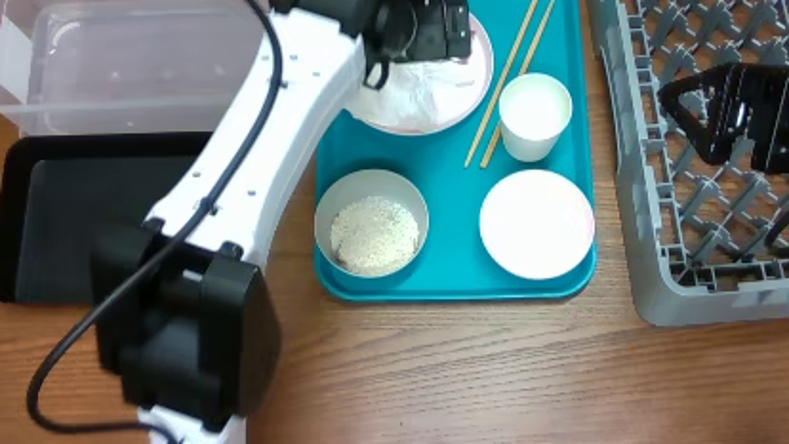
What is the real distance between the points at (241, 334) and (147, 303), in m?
0.085
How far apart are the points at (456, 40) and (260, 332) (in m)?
0.365
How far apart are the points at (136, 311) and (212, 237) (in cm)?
6.0
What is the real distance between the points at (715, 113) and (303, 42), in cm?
26.6
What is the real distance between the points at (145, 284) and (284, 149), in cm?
11.8
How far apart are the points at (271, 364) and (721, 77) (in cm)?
33.7
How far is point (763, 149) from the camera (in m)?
0.556
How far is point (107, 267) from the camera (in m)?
0.465
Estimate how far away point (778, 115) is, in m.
0.548
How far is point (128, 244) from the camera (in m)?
0.466
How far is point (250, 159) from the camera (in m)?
0.499
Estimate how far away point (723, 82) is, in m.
0.554
